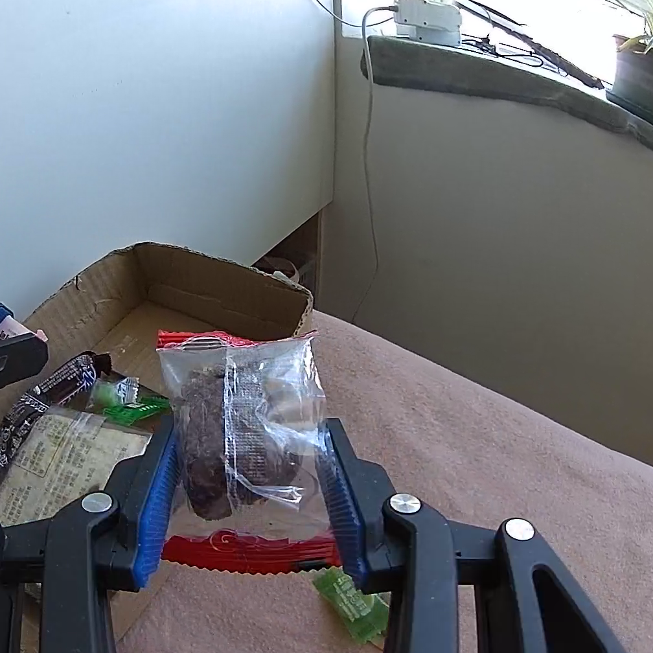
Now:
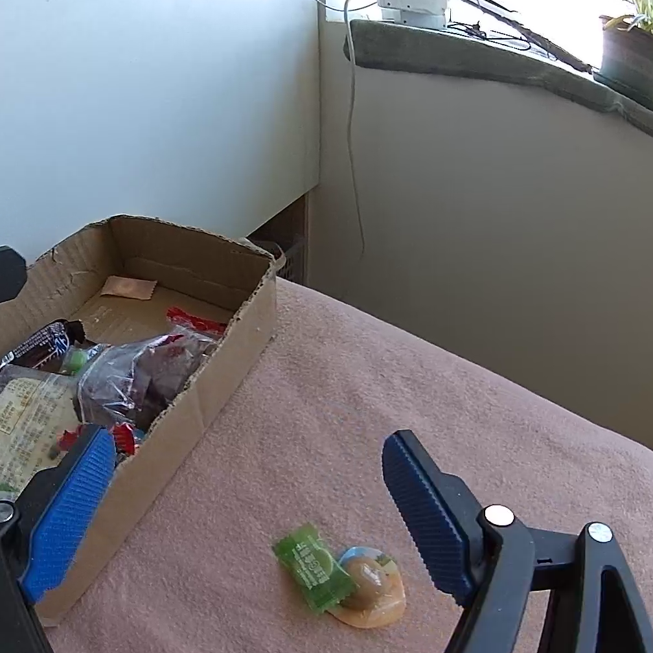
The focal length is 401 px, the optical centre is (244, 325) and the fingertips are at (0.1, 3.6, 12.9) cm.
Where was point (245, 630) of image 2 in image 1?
out of view
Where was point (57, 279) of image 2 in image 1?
[81, 308]
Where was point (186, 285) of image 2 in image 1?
[214, 315]
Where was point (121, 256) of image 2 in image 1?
[145, 283]
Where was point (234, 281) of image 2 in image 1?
[268, 314]
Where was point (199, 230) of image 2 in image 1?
[231, 262]
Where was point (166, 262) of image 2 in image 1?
[194, 291]
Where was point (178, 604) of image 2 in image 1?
[222, 639]
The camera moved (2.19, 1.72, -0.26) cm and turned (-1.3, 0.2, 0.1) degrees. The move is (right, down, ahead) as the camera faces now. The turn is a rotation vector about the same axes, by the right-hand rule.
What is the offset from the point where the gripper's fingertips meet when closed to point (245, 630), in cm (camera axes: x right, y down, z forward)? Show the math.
In image 1: out of view, so can't triangulate
Depth ≈ 15.3 cm
Right of the camera ≈ 0.1 cm
Down from the camera ≈ 14.9 cm
From the fingertips = (right, down, depth) - fingertips = (0.1, 14.9, 15.3) - (0.1, 3.6, 12.9) = (0.0, 11.3, 2.4) cm
Between the fingers? no
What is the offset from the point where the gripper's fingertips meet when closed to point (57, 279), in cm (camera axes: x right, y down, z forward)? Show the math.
In image 1: (81, 308)
Lens distortion: too large to triangulate
Depth ≈ 29.6 cm
Right of the camera ≈ -15.0 cm
Down from the camera ≈ -3.7 cm
From the fingertips = (right, down, depth) - fingertips = (-15.0, -3.7, 29.6) - (0.1, 3.6, 12.9) = (-15.1, -7.3, 16.7) cm
Between the fingers? no
